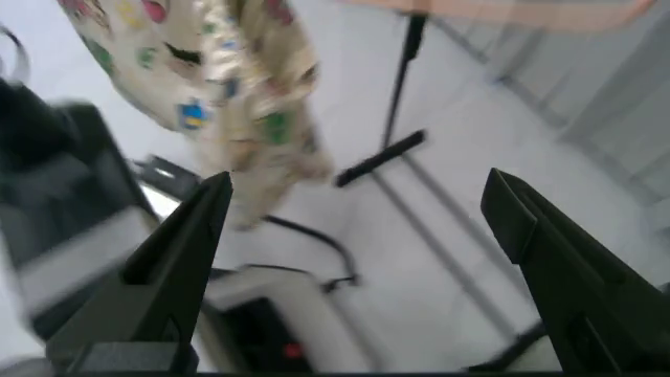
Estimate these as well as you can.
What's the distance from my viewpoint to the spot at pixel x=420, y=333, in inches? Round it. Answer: about 37 inches
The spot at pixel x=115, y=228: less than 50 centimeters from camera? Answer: yes
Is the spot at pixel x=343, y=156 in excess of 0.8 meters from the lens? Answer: yes
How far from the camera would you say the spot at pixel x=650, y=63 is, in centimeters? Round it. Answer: about 92 centimeters
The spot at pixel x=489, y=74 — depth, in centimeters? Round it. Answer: about 136 centimeters
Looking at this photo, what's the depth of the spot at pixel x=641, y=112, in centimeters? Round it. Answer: about 102 centimeters
